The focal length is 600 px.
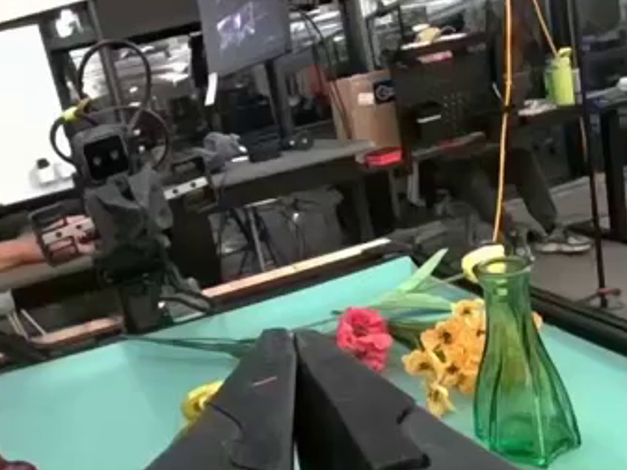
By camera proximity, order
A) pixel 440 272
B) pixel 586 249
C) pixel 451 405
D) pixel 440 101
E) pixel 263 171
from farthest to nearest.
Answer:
1. pixel 586 249
2. pixel 440 101
3. pixel 263 171
4. pixel 440 272
5. pixel 451 405

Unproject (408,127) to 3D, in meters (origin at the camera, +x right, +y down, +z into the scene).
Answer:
(0.347, -0.403, 2.338)

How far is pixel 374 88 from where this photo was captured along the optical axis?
2393 millimetres

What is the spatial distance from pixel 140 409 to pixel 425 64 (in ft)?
6.646

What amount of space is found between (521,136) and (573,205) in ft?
3.478

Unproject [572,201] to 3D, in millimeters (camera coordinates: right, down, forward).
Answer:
(1437, -185, 3583)

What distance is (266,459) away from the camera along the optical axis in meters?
0.061

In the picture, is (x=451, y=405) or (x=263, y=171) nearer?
(x=451, y=405)

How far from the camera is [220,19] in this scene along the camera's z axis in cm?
137.0

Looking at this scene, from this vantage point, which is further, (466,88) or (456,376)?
(466,88)

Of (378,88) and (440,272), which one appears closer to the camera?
(440,272)

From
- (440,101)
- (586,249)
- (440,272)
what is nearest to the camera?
(440,272)

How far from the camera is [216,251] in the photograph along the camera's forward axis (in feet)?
3.626

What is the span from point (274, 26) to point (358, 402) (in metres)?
1.109

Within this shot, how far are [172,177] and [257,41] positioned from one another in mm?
317

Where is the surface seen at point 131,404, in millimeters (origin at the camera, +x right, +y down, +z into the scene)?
(-177, 164, 567)

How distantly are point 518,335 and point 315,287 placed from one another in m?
0.431

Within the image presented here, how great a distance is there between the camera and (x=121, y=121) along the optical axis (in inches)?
24.96

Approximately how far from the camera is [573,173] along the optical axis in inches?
147.21

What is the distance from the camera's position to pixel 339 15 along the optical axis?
3344mm

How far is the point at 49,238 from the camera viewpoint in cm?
58.1

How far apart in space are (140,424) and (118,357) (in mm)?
185

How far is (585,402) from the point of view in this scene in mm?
449
